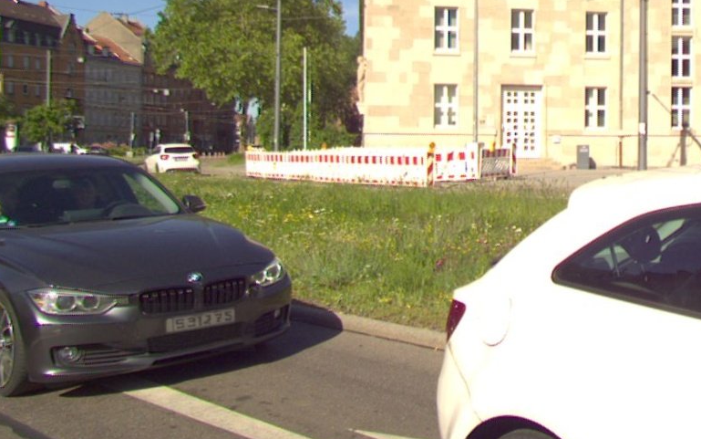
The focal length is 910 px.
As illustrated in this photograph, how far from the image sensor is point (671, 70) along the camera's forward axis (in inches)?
1580

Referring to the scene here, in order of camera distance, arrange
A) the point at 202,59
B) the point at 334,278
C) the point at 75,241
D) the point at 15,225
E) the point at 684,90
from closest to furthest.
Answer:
the point at 75,241
the point at 15,225
the point at 334,278
the point at 684,90
the point at 202,59

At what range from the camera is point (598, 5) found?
41.3m

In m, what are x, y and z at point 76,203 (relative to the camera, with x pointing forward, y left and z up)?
(7.90, 2.16, 0.14)

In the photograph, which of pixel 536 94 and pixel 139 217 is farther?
pixel 536 94

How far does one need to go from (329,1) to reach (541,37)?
30.1 meters

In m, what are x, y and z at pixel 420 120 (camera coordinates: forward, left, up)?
(41.76, -3.22, 4.40)

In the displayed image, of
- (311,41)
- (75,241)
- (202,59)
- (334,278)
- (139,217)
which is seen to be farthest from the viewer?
(311,41)

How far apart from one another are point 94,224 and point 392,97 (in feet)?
117

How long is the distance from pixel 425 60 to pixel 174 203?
3512 cm

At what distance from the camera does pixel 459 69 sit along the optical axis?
41.6 meters

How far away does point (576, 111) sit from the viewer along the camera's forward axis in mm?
41667

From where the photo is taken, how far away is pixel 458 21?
41.4 metres

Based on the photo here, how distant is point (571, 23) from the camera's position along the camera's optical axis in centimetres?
4135

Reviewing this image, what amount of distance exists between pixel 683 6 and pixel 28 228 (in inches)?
1536

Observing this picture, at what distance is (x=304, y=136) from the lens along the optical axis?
51.2m

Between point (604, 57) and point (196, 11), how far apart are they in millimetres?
35512

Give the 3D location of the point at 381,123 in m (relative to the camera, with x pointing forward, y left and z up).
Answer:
(41.77, -1.45, 4.25)

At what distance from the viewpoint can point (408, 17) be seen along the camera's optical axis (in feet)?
136

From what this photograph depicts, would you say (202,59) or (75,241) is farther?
(202,59)

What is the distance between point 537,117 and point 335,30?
3055 centimetres

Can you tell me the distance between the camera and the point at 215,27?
67.4 meters

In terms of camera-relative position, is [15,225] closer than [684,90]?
Yes
